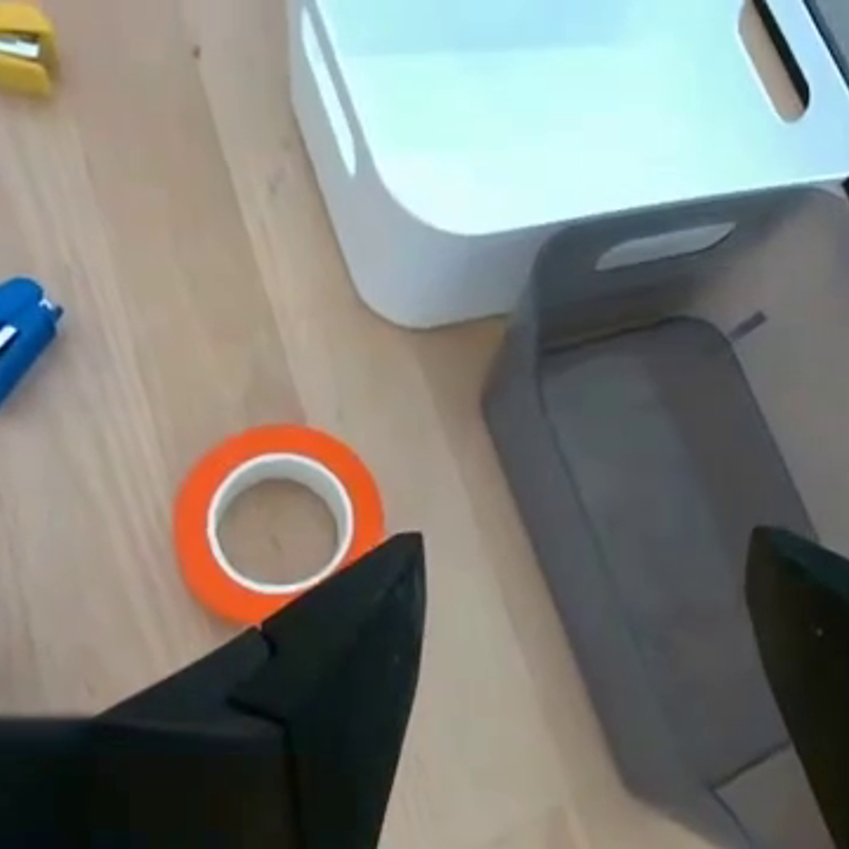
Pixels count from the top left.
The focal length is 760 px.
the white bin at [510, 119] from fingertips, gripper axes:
11 mm to the left; 66 mm up; 265 mm forward
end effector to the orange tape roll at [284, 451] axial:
122 mm
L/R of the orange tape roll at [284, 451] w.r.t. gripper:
left
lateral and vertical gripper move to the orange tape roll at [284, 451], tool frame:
80 mm to the left; 34 mm down
